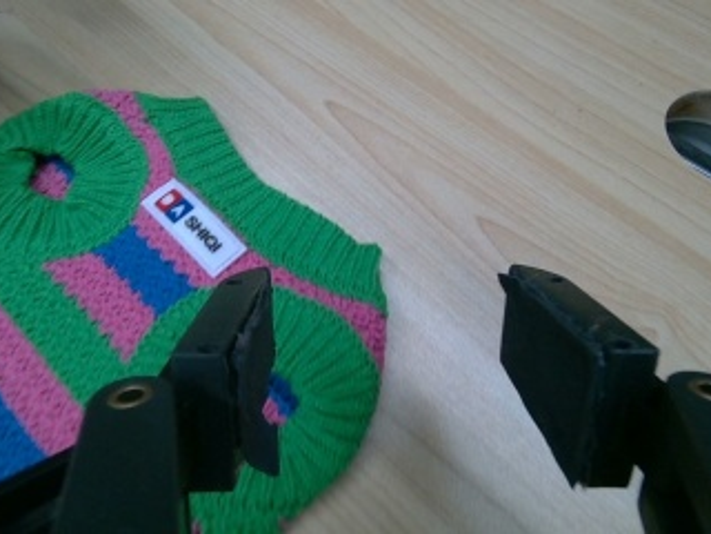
Question: Find the depth of the white label at (194, 230).
Answer: 15.4 centimeters.

Question: From where the camera sits, does the spot at (458, 223) lie nearer than the spot at (632, 492)? True or false?
Answer: False.

Question: How far away from the viewer does the spot at (192, 350) sit?
Answer: 6.9 centimeters.

Question: between the spot at (349, 250) and the spot at (456, 497) which is further from camera
Answer: The spot at (349, 250).

Question: How far apart are the spot at (349, 250) and the white label at (194, 230) in real space, point to point?
Answer: 5.0 centimeters.

